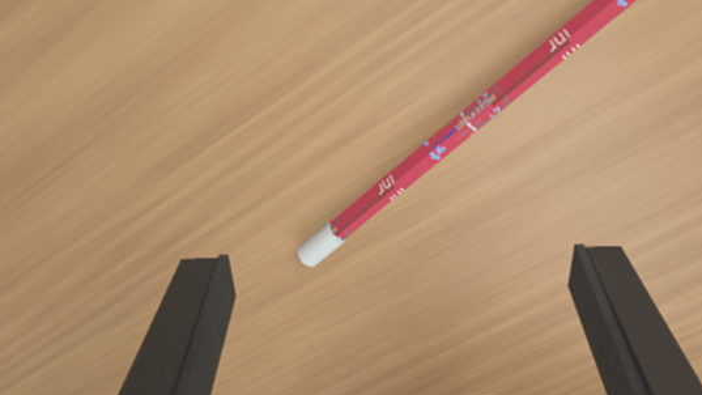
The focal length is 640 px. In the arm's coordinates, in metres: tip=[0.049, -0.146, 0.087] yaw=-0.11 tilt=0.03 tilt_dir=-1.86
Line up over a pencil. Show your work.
Pencil: at (528, 71)
Spot straight below the gripper: (396, 134)
Offset right in the picture ≈ 0.030 m
Offset up in the picture ≈ 0.020 m
Picture right, in the arm's axes = (cos(yaw), sin(yaw)) = (cos(-0.11), sin(-0.11)) = (0.994, -0.110)
Picture up, in the arm's axes = (-sin(yaw), cos(yaw)) = (0.110, 0.994)
Move = offset right × picture right + offset up × picture up = 0.030 × (0.994, -0.110) + 0.020 × (0.110, 0.994) = (0.032, 0.017) m
Target = tip + move = (0.049, -0.146) + (0.032, 0.017) = (0.081, -0.129) m
Length of the move = √(0.032² + 0.017²) = 0.036 m
Already lined up (within 0.02 m)? 0.036 ≥ 0.02, so no
